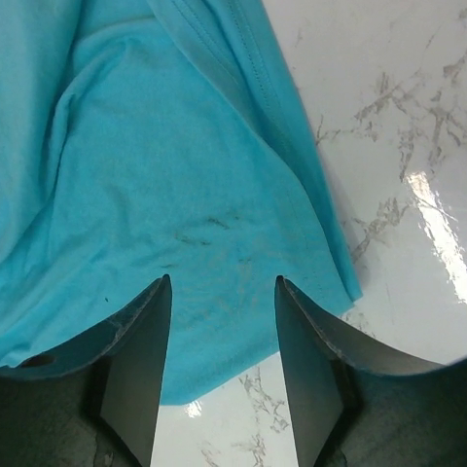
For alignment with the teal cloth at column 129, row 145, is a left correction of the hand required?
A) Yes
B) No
A
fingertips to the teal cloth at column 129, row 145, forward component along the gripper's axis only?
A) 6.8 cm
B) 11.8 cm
B
